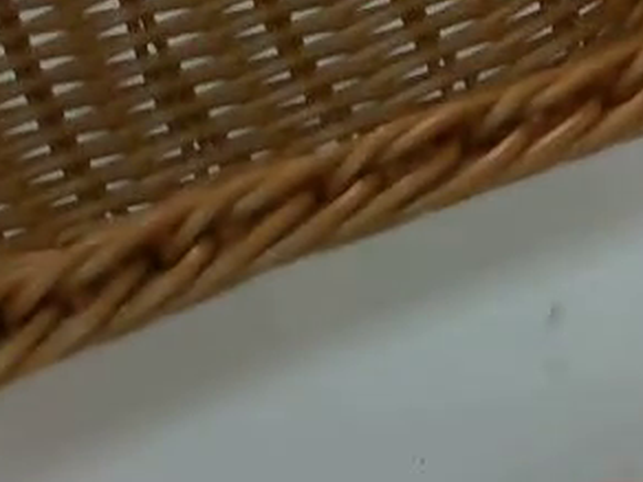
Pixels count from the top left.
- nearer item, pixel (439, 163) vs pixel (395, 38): pixel (439, 163)
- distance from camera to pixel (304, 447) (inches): 15.2
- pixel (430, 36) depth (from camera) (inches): 15.5
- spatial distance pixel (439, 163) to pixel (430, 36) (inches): 5.7
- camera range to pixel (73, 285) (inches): 9.4
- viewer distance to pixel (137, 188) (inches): 14.2
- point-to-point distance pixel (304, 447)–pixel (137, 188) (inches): 3.6
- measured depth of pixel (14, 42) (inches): 15.0
